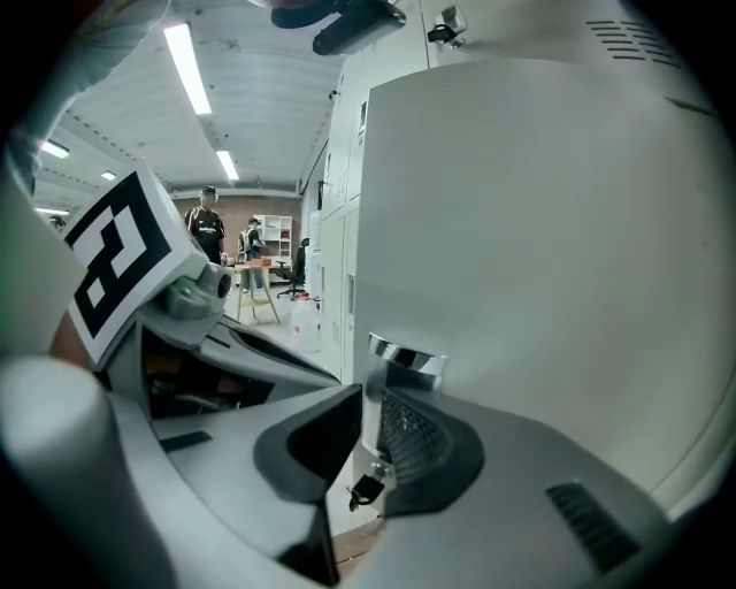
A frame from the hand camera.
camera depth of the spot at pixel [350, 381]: 0.463 m
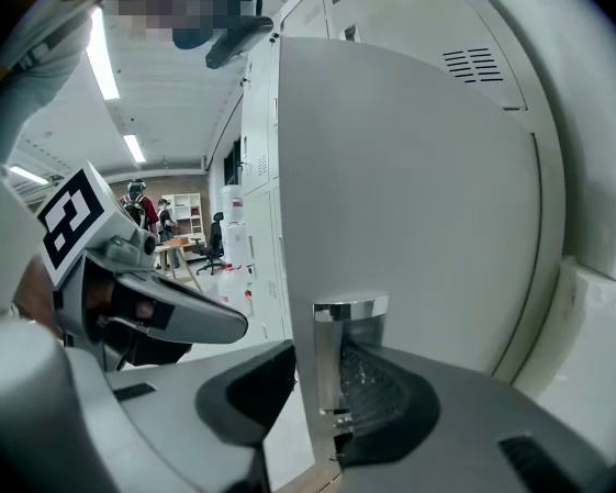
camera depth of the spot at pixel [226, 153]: 3.147 m
